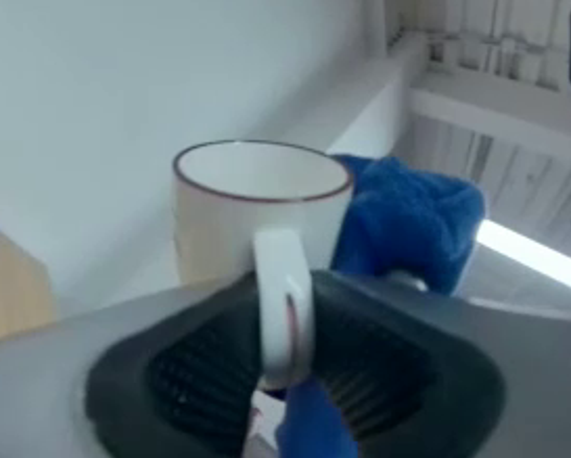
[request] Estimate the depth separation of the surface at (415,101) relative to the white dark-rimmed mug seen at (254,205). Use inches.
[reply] 64.7
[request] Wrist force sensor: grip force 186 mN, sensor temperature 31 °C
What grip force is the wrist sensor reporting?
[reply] The wrist sensor reports a grip force of 186 mN.
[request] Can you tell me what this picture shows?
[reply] A white mug with a dark rim is seen close up in front of black gripper fingers, with a bunched-up blue fuzzy item behind it and a pale wall and ceiling in the background.
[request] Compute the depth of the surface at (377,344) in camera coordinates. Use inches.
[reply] 3.4
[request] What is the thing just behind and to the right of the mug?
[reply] It is a bunched-up, fuzzy blue item that looks like cloth.
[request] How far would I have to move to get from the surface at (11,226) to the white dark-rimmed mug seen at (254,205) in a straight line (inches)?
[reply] 40.5
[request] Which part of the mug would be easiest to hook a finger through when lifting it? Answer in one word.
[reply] Handle.
